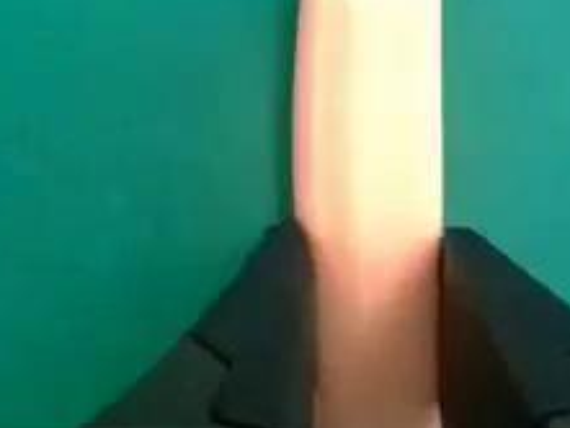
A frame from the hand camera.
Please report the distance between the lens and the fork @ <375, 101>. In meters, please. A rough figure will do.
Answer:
That's 0.10 m.
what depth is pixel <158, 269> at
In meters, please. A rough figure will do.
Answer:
I'd estimate 0.10 m.
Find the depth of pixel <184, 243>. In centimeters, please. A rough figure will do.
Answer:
Close to 10 cm.
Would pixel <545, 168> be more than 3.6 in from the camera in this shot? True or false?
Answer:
true
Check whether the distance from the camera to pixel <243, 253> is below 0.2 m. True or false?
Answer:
true
